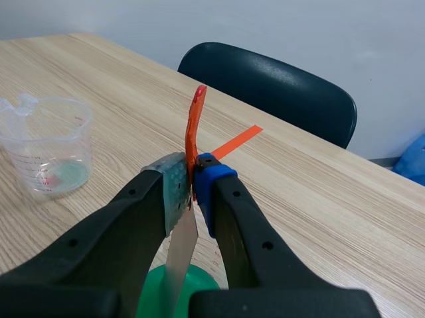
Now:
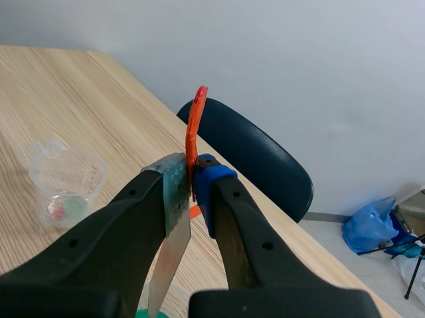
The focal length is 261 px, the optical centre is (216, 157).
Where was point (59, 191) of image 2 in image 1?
[50, 159]
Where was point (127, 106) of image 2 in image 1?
[120, 72]
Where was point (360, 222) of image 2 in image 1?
[413, 160]
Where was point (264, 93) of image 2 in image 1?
[271, 34]
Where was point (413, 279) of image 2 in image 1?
out of view
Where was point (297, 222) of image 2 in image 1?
[345, 147]
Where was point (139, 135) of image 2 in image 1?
[138, 95]
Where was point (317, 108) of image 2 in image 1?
[336, 38]
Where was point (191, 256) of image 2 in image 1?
hidden
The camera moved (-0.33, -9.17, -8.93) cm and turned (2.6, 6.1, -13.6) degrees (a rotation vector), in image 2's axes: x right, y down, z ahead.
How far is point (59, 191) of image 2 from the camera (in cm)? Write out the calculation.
Match in image 1: (50, 159)
Lens distortion: small
With the camera's turn undone = (50, 159) rotated by (-2.6, -6.1, 13.6) degrees = (12, 126)
Shift in y = 126 - 191 = -65 px
Pixels from centre = 126 - 157 = -31 px
Depth = (focal length × move down - pixels from centre × move ahead) / shift = (261 × (-9.17) - (-31) × (-8.93)) / (-65) = (-2393.37 - 276.83) / (-65) = -2670.2 / (-65) = 41.1 cm
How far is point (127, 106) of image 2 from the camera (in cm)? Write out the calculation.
Match in image 1: (120, 72)
Lens distortion: small
With the camera's turn undone = (120, 72) rotated by (-2.6, -6.1, 13.6) degrees = (112, 58)
Shift in y = 58 - 106 = -48 px
Pixels from centre = 58 - 157 = -99 px
Depth = (focal length × move down - pixels from centre × move ahead) / shift = (261 × (-9.17) - (-99) × (-8.93)) / (-48) = (-2393.37 - 884.07) / (-48) = -3277.44 / (-48) = 68.3 cm
